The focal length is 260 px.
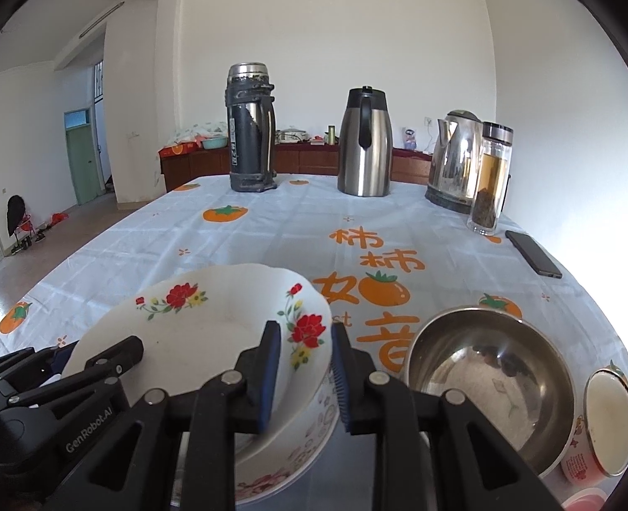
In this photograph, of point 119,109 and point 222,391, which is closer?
point 222,391

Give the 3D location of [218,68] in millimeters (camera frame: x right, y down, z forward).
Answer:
(-1010, -2073, 2112)

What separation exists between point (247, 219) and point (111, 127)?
3979mm

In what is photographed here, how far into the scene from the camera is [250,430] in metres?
0.060

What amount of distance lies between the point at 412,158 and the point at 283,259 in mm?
2049

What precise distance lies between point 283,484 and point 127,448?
2.26 inches

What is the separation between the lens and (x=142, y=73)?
2105mm

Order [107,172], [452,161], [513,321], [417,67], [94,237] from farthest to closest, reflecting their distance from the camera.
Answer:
[107,172] > [94,237] > [417,67] > [452,161] > [513,321]

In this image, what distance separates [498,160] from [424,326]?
409 millimetres

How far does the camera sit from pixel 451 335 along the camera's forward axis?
14.0 cm

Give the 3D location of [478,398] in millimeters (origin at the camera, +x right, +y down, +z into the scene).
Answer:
(102, 85, 114)

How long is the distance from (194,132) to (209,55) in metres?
0.981

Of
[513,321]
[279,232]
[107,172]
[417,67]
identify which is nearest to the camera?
[513,321]

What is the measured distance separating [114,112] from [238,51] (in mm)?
2098

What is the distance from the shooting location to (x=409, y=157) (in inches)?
77.49

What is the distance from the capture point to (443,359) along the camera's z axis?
134 mm

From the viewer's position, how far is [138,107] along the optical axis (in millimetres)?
2355

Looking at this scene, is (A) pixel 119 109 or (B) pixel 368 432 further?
(A) pixel 119 109

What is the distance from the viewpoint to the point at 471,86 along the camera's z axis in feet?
5.884

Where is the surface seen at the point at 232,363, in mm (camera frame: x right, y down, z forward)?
(-50, 67, 142)

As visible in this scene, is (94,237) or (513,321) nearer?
(513,321)

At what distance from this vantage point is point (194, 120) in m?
2.447

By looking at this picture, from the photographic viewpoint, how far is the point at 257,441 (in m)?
0.067
